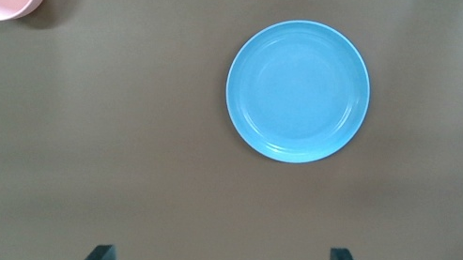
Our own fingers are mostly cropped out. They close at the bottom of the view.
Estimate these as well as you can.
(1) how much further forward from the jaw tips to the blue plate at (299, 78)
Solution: It's 0.370 metres.
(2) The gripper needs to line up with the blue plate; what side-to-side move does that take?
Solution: About 0.084 metres to the right, I think.
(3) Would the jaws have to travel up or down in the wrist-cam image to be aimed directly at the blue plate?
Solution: Head up to aim at the blue plate.
